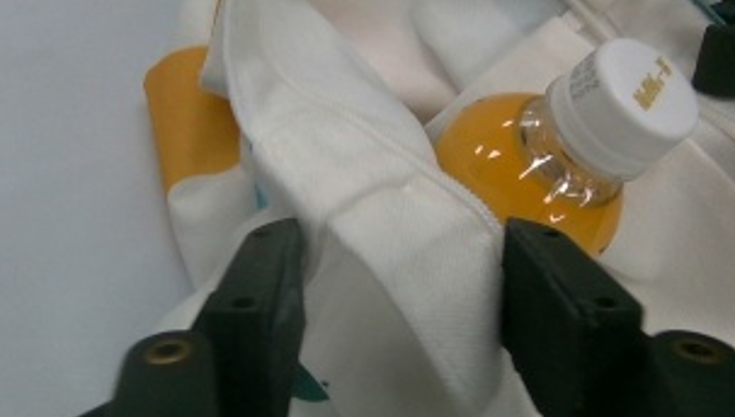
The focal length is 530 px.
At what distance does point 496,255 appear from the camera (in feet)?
0.324

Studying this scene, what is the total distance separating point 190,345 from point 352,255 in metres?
0.034

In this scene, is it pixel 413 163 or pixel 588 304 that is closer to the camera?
pixel 588 304

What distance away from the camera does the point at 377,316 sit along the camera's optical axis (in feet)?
0.308

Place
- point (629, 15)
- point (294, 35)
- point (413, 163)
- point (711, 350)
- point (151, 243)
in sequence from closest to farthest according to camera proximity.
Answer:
point (711, 350) < point (413, 163) < point (294, 35) < point (629, 15) < point (151, 243)

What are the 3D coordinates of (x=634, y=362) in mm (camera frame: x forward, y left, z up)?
(71, -36, -21)

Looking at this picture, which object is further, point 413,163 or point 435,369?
point 413,163

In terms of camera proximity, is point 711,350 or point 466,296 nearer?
point 711,350

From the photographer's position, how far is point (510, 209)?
0.450 feet

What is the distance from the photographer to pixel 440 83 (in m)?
0.205

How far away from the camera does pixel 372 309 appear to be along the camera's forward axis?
0.094 meters

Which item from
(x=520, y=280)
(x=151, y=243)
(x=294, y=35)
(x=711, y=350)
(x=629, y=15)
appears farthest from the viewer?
(x=151, y=243)

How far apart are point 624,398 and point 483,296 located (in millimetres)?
29

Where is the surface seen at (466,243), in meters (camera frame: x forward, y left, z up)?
(0.098, -0.018, -0.007)

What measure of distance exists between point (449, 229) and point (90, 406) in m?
0.170

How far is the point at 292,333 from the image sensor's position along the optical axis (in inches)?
3.38

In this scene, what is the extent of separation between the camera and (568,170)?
0.135 meters

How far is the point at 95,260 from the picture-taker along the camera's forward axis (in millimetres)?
218

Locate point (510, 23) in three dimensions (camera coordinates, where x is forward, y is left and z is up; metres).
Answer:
(0.202, -0.054, 0.070)

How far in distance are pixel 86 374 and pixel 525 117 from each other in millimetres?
184

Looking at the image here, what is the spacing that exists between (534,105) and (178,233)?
14.4cm

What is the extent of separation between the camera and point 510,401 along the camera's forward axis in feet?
0.301

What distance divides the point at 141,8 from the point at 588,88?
0.252 meters
